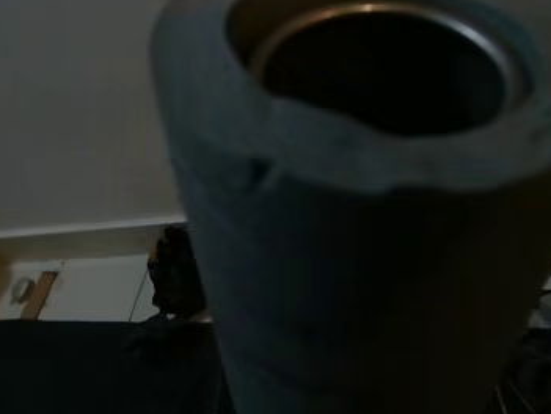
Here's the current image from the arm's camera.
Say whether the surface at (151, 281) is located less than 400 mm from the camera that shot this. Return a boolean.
false

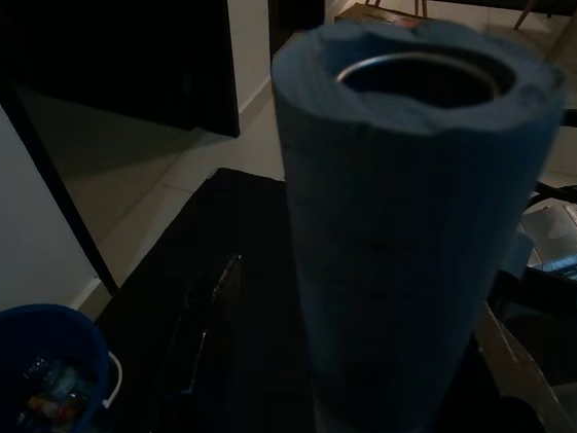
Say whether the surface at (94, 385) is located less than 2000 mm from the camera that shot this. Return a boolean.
true

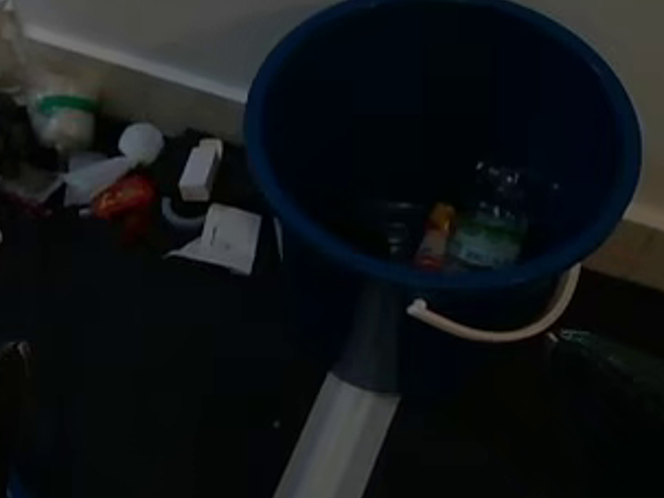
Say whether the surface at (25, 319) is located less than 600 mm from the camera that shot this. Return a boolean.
false

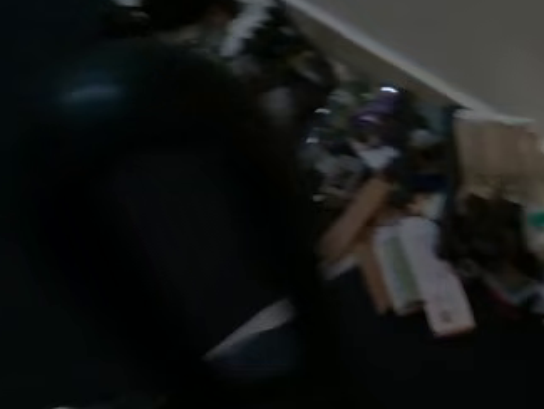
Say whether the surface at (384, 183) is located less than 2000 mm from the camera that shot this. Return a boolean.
true

